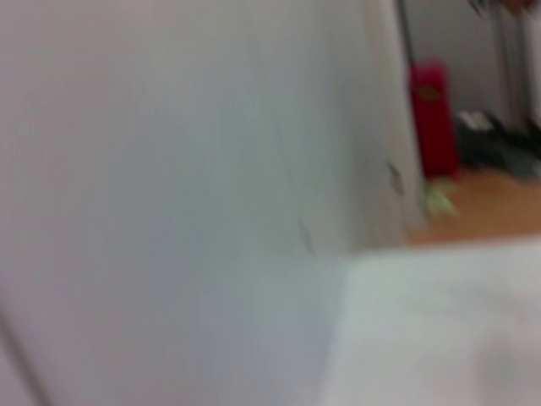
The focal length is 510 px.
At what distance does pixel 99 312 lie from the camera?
271 millimetres

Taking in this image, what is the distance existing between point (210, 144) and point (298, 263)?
0.220 m

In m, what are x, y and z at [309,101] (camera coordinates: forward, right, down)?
(0.736, 0.064, -0.148)

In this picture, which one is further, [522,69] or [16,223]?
[522,69]

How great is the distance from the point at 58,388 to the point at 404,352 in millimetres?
443

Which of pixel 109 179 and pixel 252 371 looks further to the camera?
pixel 252 371

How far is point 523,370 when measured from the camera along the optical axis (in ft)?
1.721

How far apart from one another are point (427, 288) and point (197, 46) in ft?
1.498

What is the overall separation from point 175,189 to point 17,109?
13.6 centimetres

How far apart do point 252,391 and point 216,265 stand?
0.111 m

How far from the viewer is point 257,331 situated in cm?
45.5

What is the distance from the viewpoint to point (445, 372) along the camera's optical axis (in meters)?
0.550

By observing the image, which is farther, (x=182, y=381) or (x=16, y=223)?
(x=182, y=381)

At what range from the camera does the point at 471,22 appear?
2.193 meters

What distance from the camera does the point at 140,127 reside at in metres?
0.332

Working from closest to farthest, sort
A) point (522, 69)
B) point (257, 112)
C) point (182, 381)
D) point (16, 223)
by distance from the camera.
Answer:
1. point (16, 223)
2. point (182, 381)
3. point (257, 112)
4. point (522, 69)

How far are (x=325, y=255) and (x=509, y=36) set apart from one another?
1887mm

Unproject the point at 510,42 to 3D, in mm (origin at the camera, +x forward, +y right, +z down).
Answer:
(2151, 1018, -673)

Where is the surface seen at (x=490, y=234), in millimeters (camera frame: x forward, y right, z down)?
(2158, 938, 123)

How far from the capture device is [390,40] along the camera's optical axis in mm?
1718

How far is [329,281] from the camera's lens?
0.693m

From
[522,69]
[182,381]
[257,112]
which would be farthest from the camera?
[522,69]

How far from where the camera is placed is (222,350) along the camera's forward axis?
0.392 metres
